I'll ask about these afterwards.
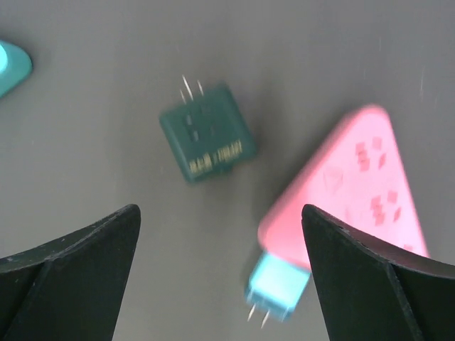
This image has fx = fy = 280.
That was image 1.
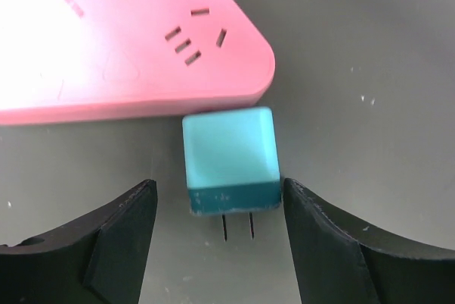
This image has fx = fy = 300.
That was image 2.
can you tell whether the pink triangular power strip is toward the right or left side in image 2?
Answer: left
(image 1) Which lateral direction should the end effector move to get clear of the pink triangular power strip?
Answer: left
